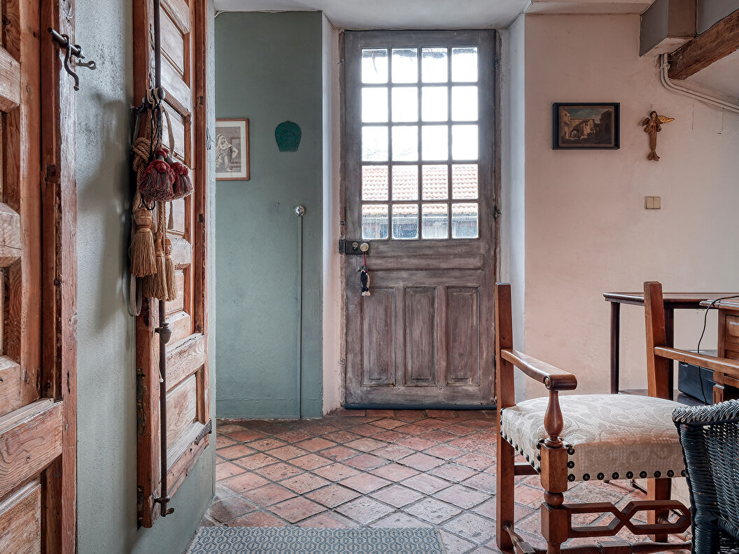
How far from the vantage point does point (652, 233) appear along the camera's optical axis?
3.66 m

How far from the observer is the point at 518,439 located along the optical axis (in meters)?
1.70

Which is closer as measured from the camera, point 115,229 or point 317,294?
point 115,229

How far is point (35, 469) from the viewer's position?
3.45 ft

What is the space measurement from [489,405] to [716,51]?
2.63 meters

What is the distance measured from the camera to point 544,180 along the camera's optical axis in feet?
12.1

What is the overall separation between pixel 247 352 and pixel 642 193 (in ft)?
9.22

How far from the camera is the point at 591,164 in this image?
3.68 meters

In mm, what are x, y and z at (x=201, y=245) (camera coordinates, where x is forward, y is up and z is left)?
(2161, 115, 605)

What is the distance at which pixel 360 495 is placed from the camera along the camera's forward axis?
8.20 ft

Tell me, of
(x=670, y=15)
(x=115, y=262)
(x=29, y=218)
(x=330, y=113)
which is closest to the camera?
(x=29, y=218)

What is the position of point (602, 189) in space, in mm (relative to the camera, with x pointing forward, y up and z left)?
(3679, 575, -1538)

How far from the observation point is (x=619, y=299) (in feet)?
8.44

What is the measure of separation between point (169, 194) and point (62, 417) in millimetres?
634

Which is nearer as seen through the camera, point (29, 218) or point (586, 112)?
point (29, 218)

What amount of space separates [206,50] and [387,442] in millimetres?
2207

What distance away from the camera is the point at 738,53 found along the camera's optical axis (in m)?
3.14

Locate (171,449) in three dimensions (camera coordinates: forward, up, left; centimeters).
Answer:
(182, -53, 60)

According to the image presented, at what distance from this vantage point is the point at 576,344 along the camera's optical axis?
3699 mm

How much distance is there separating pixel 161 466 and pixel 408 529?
3.16 ft

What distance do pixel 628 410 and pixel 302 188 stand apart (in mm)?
2649

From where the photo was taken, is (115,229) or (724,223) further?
(724,223)

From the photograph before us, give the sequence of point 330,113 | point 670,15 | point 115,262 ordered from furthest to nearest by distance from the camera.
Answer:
point 330,113
point 670,15
point 115,262
